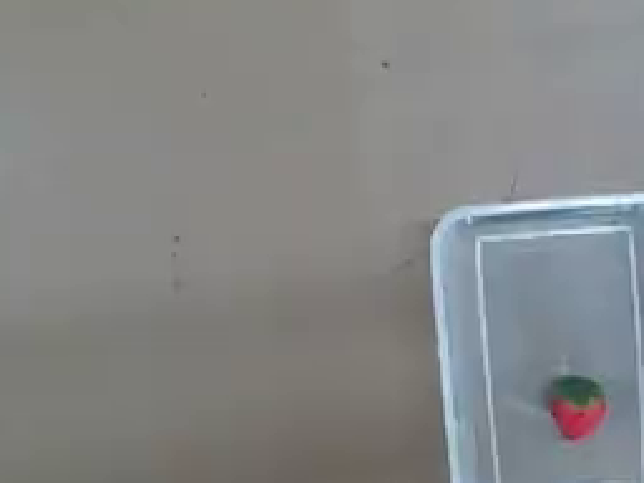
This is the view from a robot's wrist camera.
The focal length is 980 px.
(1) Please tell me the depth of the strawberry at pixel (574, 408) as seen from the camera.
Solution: Looks like 52.4 centimeters.
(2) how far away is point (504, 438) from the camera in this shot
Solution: I'd say 56.1 centimeters.
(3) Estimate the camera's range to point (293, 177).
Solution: 57.5 centimeters from the camera.
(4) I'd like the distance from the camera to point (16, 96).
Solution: That's 60.4 centimeters.
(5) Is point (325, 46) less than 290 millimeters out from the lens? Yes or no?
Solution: no
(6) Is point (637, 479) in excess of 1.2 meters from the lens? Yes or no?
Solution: no
